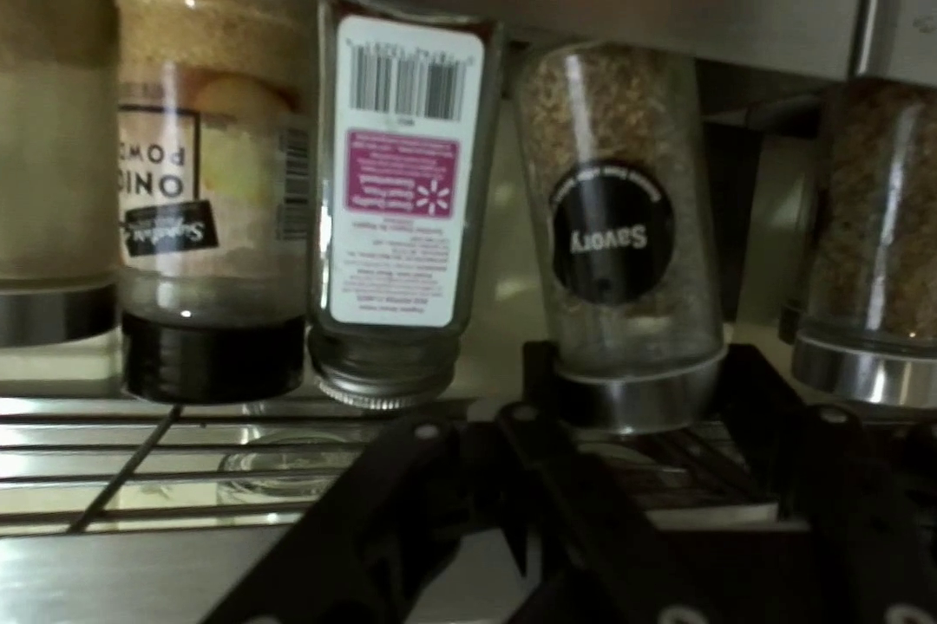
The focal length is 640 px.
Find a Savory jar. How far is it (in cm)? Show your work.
Position in the image: (615, 217)
Endpoints: (536, 247), (711, 224)
Size in pixels = sqrt((711 - 536)^2 + (247 - 224)^2) = 177 px
True size ≈ 4.1 cm
Distance from the camera = focal length * true size / size in pixels = 640 * 4.1 / 177 = 14.8 cm
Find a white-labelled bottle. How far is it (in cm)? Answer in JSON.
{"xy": [398, 174], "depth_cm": 14.4}
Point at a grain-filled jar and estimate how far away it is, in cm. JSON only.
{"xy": [910, 217], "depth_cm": 15.8}
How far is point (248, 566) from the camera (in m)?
0.123
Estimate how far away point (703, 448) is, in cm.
19.3
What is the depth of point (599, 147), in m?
0.140
